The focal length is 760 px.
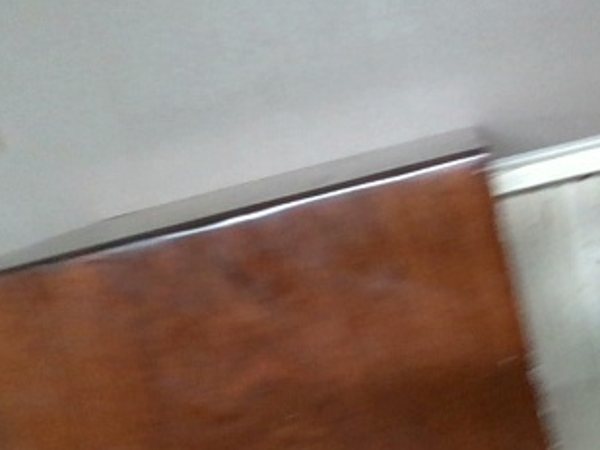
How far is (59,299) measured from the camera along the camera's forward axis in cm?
31.3

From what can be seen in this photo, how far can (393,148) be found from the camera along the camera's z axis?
1.583 feet

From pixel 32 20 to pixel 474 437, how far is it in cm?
39.3

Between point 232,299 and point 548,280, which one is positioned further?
point 548,280

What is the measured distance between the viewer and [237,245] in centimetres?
29.5

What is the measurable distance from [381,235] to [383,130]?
212 millimetres

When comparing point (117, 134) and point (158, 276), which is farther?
point (117, 134)

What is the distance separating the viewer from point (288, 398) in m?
0.30

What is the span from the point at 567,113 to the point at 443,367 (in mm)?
241

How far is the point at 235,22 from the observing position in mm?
491

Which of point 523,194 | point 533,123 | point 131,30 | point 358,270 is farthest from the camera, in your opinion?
point 131,30

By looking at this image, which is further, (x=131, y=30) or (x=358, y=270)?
(x=131, y=30)

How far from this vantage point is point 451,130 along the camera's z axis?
0.47 metres

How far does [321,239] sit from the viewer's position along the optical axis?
0.945ft

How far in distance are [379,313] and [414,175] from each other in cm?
5.5

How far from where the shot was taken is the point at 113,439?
1.047ft

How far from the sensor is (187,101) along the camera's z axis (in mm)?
506

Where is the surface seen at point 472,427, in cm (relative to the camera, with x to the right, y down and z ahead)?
(6.8, 8.0, 28.9)

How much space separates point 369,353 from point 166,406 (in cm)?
8.6

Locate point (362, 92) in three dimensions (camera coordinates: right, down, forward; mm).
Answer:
(41, -84, 483)

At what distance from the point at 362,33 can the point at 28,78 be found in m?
0.22

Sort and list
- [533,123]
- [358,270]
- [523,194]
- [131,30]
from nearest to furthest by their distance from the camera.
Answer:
[358,270], [523,194], [533,123], [131,30]

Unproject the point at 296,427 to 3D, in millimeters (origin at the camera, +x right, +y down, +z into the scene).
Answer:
(-1, 82, 303)
